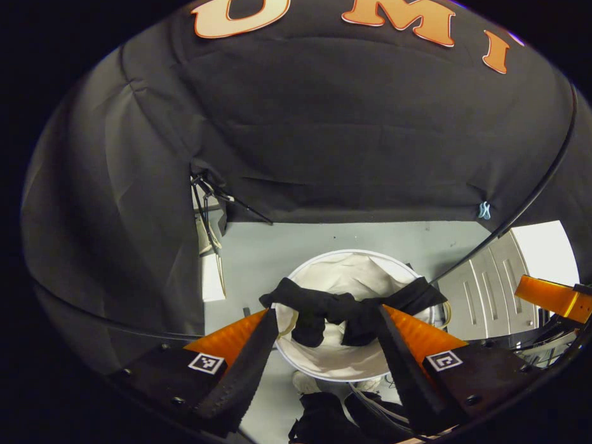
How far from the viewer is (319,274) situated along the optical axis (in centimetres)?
57.9

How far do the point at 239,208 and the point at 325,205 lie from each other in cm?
47.5

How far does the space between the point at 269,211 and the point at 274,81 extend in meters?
0.76

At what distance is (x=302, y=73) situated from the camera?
440 millimetres

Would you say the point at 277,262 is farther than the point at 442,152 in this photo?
Yes

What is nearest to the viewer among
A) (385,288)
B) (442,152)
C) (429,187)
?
(385,288)

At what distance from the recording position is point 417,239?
1.03 metres

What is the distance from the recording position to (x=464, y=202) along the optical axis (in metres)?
0.89

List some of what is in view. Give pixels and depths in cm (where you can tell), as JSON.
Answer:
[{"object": "grey floor", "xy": [273, 247], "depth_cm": 107.5}, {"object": "black garment", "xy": [340, 310]}, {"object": "laundry hamper", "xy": [333, 368]}]

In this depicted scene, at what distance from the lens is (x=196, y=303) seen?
2.811ft

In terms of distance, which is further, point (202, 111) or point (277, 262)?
point (277, 262)

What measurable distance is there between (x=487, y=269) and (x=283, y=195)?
3.129ft

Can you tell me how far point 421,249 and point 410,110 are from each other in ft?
2.81

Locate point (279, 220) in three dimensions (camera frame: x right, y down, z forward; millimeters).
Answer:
(-96, -12, 1145)

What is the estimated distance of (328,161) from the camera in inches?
30.19

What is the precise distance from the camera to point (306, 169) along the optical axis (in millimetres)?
813

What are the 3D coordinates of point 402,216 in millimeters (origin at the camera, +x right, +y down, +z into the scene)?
(608, -35, 1052)

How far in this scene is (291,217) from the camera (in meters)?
1.12
